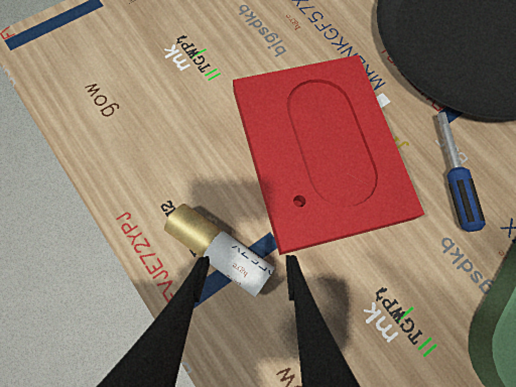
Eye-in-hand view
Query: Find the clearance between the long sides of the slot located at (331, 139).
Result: 0.05 m
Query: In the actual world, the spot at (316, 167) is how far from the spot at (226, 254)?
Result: 0.08 m
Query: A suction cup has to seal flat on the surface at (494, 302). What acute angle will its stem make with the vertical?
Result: 90 deg
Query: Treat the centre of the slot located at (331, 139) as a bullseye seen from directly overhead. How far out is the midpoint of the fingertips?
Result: 0.11 m
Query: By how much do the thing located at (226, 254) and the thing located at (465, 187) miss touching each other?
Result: 0.13 m
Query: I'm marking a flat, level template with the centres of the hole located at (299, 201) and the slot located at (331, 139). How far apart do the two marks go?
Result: 0.05 m
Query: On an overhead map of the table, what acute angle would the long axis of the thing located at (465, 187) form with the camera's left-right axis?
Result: 84 deg
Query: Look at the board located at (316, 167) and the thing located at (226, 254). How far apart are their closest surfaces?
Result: 0.01 m
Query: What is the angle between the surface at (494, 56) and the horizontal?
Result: 0 deg
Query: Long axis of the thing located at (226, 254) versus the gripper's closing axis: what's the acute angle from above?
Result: 36 deg
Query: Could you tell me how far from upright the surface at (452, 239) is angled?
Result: 90 deg
